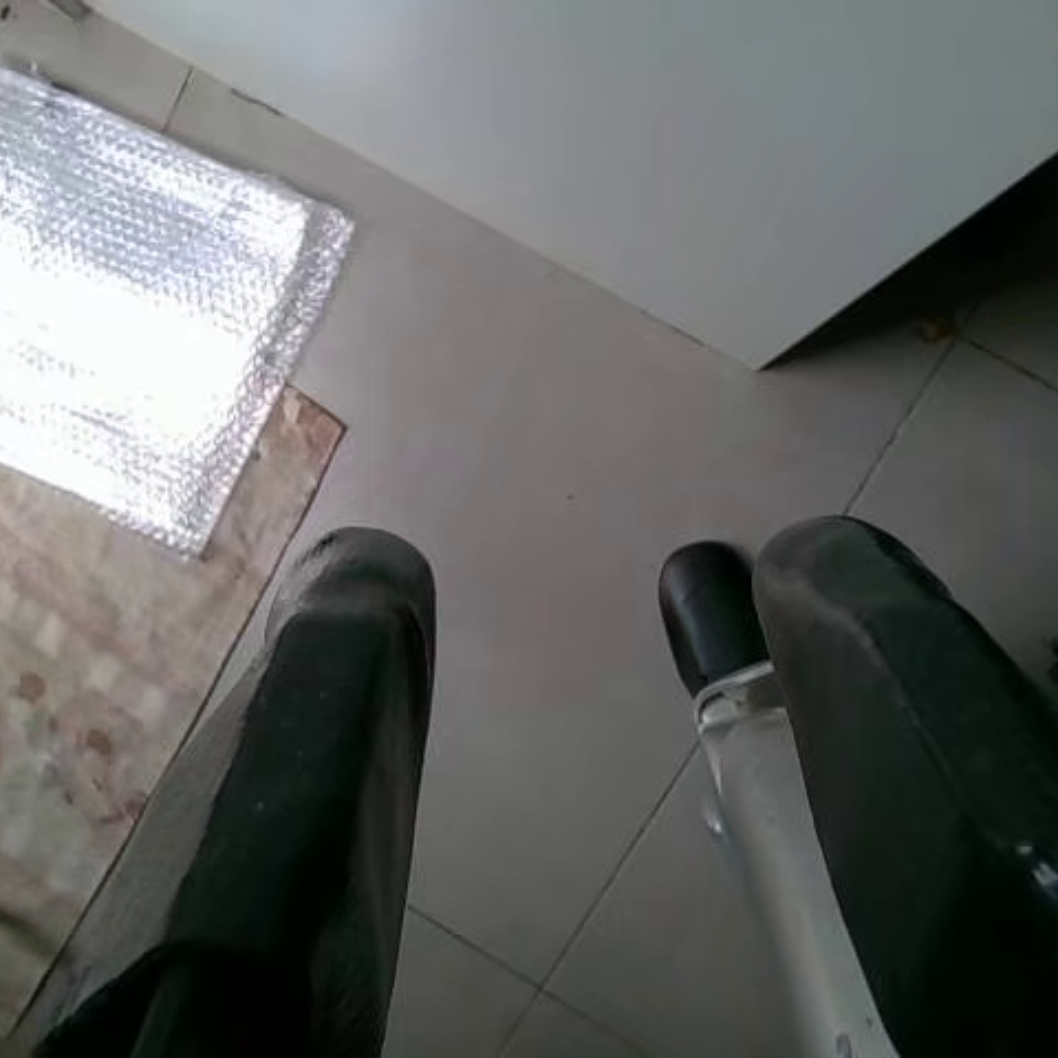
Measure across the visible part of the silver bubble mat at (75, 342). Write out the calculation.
Actual size ≈ 28.9 cm
Edge pixels: (19, 470), (166, 139)
Apparent size = sqrt((166 - 19)^2 + (470 - 139)^2) = 362 px
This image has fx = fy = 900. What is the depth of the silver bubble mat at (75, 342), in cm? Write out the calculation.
Depth = focal length * actual size / apparent size = 900 * 28.9 / 362 = 71.9 cm
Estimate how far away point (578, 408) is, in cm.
66.5
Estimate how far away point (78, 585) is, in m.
0.73
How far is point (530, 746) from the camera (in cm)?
69.7
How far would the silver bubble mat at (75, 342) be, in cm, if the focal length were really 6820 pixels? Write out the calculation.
Depth = focal length * actual size / apparent size = 6820 * 28.9 / 362 = 544.5 cm
